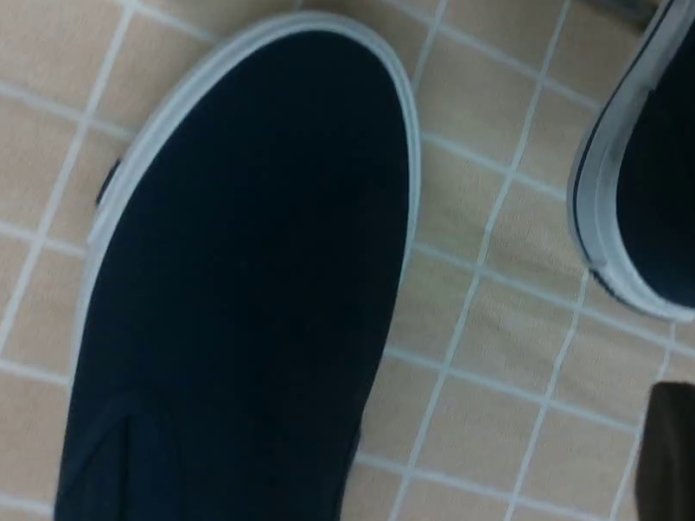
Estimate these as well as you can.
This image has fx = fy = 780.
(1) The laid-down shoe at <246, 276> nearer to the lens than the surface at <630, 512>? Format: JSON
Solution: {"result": true}
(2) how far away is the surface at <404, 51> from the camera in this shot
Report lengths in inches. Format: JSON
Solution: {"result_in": 11.4}
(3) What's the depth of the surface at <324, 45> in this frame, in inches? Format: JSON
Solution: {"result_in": 10.0}
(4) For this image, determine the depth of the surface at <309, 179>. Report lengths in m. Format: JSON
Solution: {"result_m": 0.255}
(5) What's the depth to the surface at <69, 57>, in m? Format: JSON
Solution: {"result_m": 0.263}
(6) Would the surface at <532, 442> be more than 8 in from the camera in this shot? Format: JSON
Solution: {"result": true}
